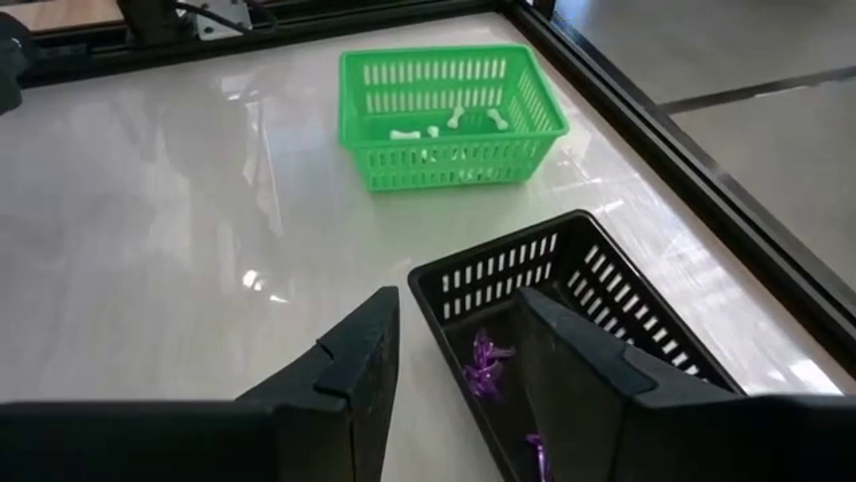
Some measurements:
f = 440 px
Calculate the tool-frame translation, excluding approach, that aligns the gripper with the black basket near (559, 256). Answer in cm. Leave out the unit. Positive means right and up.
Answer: 6.9, -4.7
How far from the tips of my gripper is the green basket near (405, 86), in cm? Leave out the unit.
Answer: 28.6
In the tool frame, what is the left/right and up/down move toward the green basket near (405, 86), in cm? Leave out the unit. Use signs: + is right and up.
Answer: -2.8, 4.6
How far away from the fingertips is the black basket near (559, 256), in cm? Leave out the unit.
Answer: 16.6
